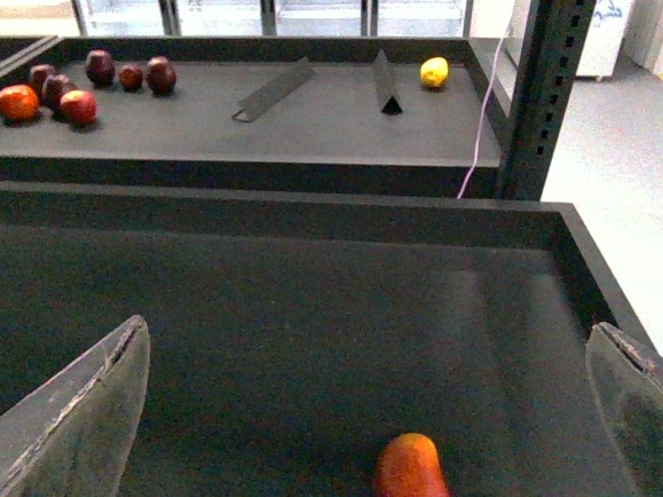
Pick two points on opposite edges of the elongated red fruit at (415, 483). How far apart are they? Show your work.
Physical size: about 6.1 cm
Edge pixels: (374, 483), (445, 483)
Apparent size = 445 - 374 = 71 px
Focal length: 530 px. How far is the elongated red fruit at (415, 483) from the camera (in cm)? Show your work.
Depth = focal length * physical size / apparent size = 530 * 6.1 / 71 = 45.5 cm
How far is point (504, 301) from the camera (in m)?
0.697
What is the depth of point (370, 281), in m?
0.730
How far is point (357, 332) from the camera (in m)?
0.654
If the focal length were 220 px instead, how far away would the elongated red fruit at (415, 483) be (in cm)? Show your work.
Depth = focal length * physical size / apparent size = 220 * 6.1 / 71 = 18.9 cm
